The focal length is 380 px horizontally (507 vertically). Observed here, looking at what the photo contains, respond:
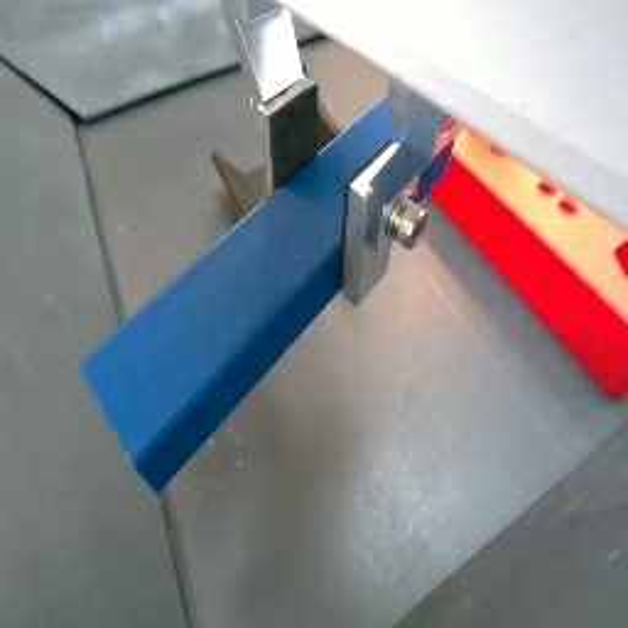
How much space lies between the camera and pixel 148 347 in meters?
0.110

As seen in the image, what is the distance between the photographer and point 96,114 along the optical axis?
0.462 meters

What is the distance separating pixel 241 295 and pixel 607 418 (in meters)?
0.287

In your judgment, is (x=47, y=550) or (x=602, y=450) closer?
(x=47, y=550)

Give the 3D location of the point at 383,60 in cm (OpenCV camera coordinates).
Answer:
(1.4, -3.5, 7.0)

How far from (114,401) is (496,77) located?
10.2 centimetres

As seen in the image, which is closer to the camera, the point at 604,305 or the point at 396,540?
the point at 396,540

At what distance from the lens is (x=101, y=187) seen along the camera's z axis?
40.7 centimetres

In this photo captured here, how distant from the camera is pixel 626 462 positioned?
23.4cm

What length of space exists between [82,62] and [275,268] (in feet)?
1.551

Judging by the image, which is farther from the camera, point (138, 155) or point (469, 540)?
point (138, 155)

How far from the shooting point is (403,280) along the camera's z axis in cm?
33.6

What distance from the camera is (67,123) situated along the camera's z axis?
448 millimetres

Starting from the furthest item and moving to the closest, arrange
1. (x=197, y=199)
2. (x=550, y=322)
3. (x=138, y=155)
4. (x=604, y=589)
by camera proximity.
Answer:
(x=138, y=155), (x=197, y=199), (x=550, y=322), (x=604, y=589)

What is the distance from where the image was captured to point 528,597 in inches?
7.46

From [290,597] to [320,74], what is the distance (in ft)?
1.499

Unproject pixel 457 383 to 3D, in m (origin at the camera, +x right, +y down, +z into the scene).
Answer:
(0.114, 0.040, 0.288)

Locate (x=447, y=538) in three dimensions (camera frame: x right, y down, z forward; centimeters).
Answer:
(8.8, 10.6, 23.8)

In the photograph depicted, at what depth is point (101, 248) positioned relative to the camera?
365mm

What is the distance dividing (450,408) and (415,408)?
25mm

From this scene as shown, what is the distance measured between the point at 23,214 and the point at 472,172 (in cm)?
37.7

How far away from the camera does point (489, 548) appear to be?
226mm

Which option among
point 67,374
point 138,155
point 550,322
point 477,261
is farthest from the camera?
point 138,155
